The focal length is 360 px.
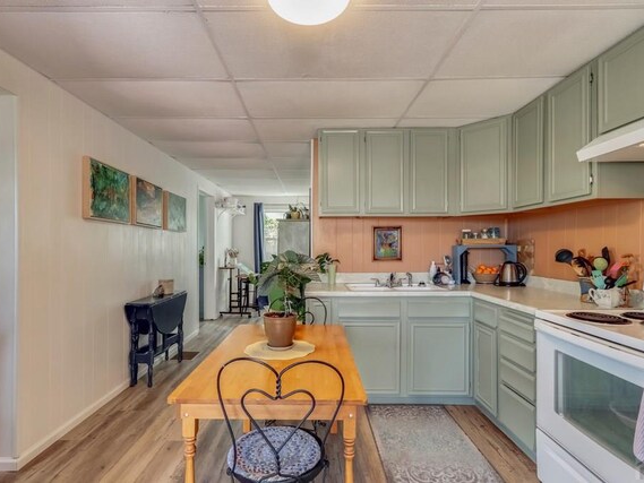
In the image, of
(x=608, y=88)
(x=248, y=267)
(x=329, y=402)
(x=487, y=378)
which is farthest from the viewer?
(x=248, y=267)

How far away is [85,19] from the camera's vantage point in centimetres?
163

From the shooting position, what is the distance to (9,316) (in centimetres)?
200

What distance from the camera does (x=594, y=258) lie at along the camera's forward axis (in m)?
2.34

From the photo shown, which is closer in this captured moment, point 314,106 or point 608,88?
point 608,88

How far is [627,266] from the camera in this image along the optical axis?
209 centimetres

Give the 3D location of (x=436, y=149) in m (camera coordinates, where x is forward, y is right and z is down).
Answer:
(3.21, 1.01, -0.81)

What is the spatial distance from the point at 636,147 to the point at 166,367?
4069 mm

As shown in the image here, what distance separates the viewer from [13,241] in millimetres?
2008

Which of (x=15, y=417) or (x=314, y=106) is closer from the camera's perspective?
(x=15, y=417)

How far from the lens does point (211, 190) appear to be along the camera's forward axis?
5750mm

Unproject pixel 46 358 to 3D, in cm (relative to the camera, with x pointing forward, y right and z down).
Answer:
(223, -170, 72)

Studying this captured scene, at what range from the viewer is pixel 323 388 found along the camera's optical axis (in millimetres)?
1289

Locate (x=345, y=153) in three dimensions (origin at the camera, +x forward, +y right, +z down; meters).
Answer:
(3.22, 0.21, -0.78)

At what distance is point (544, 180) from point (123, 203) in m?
3.28

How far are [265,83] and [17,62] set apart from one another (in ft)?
4.52

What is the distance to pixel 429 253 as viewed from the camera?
3.47m

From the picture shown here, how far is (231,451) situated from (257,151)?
10.1 ft

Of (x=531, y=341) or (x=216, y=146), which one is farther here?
(x=216, y=146)

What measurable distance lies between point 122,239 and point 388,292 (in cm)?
232

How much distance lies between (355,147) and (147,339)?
275 centimetres

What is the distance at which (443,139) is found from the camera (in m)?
3.21

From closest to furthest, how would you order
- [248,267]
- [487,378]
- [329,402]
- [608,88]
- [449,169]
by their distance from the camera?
[329,402] → [608,88] → [487,378] → [449,169] → [248,267]
